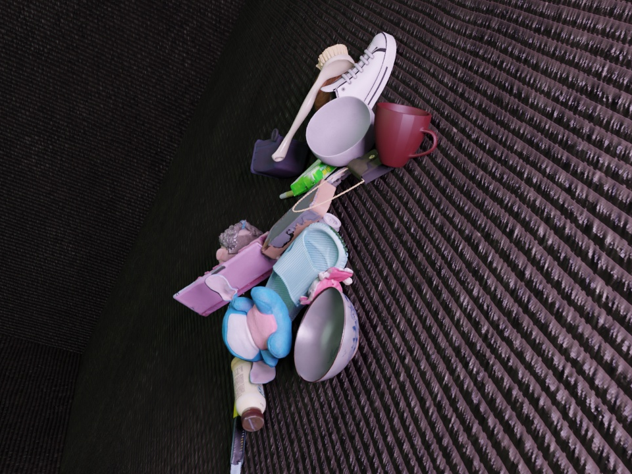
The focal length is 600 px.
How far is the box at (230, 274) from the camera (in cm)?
128.0
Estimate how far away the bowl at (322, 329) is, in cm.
92.6
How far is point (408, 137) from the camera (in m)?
0.90
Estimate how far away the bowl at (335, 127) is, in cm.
111.6
